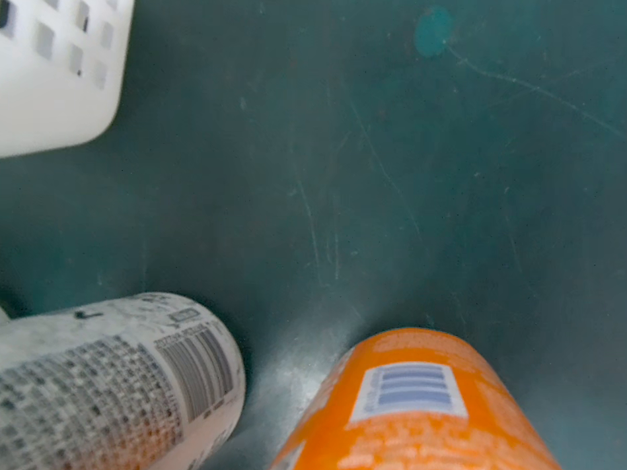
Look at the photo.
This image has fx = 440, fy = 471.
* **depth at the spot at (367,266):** 15.4 cm.
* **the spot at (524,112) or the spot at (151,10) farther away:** The spot at (151,10).
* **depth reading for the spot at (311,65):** 15.9 cm.
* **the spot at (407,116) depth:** 15.2 cm.
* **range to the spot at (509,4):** 14.5 cm.
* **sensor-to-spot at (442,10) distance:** 15.0 cm.
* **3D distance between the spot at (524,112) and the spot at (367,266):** 7.2 cm.
